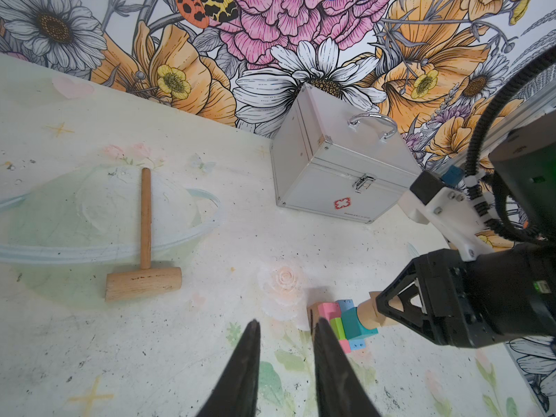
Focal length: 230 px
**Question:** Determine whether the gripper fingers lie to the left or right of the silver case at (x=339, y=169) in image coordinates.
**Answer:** left

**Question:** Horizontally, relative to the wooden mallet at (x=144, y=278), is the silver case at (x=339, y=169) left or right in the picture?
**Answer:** right

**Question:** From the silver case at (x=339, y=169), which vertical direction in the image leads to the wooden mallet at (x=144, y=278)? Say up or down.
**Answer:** down

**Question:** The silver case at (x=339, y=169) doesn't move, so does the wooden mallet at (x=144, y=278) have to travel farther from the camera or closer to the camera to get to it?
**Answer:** farther

